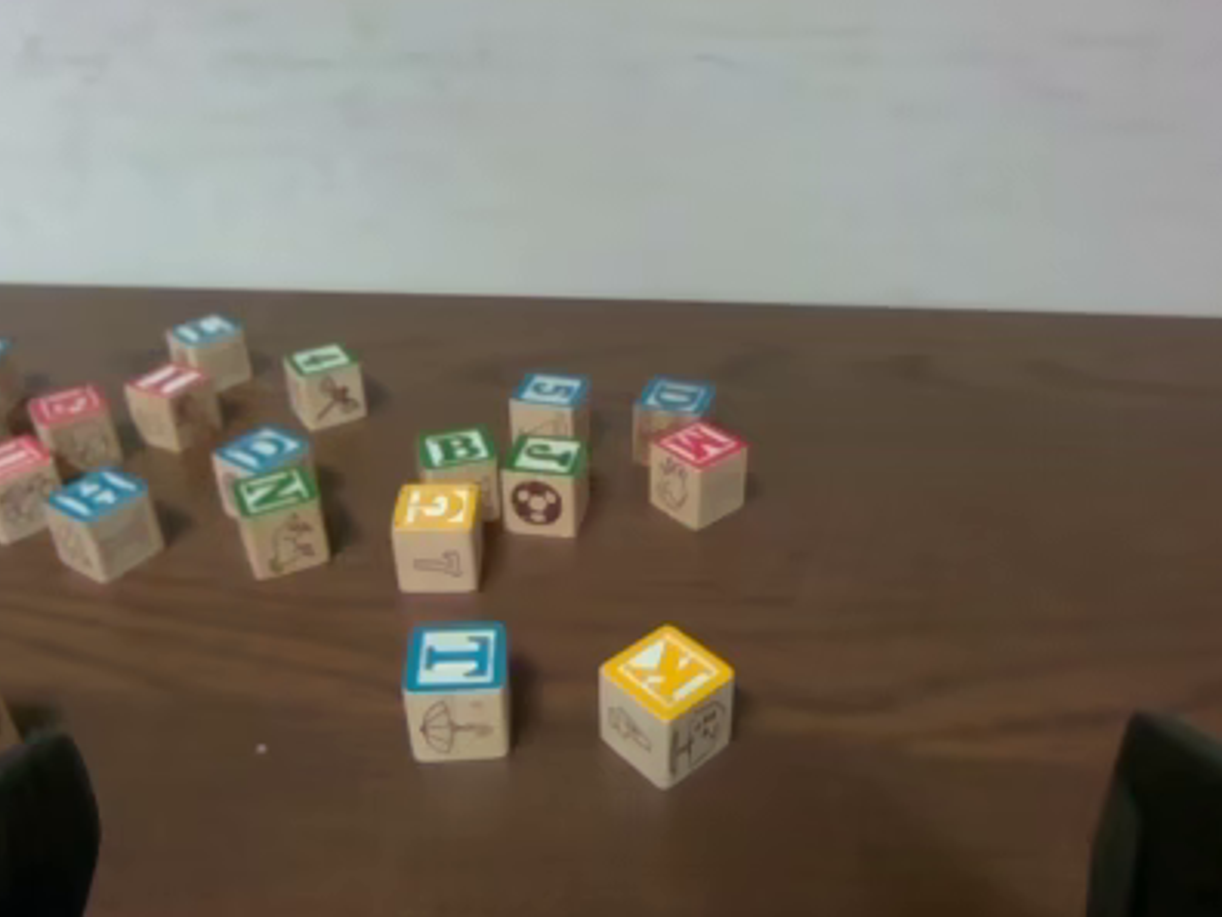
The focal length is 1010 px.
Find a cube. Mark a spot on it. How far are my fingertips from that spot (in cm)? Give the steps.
Where the fingertips would meet: pixel (580, 823), depth ≈ 9.5 cm
Cube: pixel (665, 680), depth ≈ 29.9 cm
Forward = object depth - fingertip depth = 29.9 - 9.5 = 20.4 cm
Right of the fingertips ≈ 2.5 cm
Down from the fingertips ≈ 3.2 cm
Total distance = √(forward² + right² + down²) = √(20.4² + 2.5² + 3.2²) = 20.8 cm
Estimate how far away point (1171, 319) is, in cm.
58.4
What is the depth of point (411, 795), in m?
0.303
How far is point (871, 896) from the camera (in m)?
0.270
